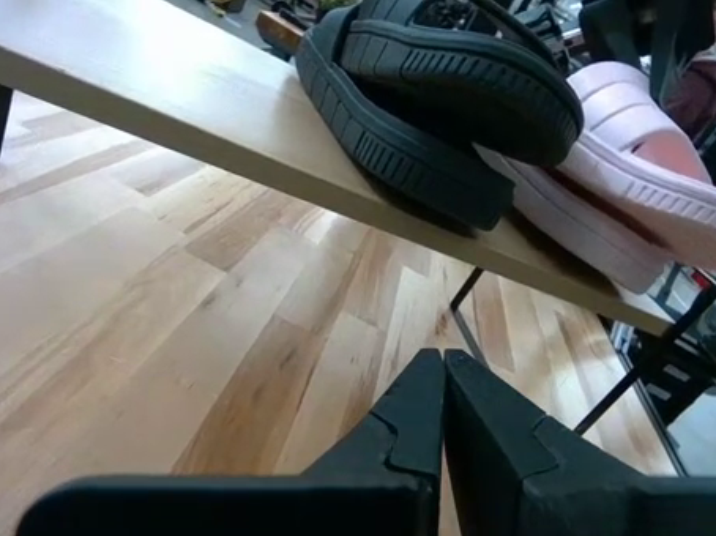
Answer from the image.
How far must the arm move sideways so the gripper is aligned with the pink slide at (570,213)? Report lengths in millimetres.

Right by 76 millimeters.

Quick one: depth of the pink slide at (570,213)? Report lengths in millimetres.

Roughly 264 millimeters.

